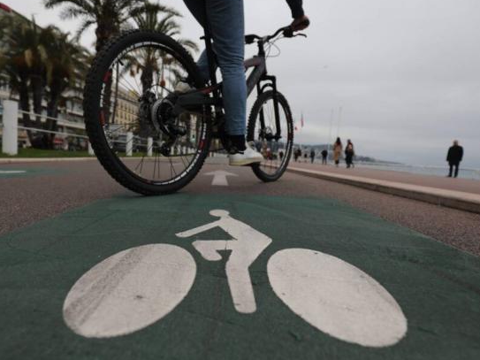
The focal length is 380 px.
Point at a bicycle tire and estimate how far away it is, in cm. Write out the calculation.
Pixel: (99, 131)
Endpoints: (125, 34), (147, 195)
Span in pixels = sqrt((147 - 125)^2 + (195 - 34)^2) = 162 px
Actual span: about 71.2 cm
Distance = focal length * actual span / span in pixels = 380 * 71.2 / 162 = 167.0 cm
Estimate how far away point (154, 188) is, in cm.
184.8
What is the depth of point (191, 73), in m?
2.032
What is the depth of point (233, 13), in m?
1.848
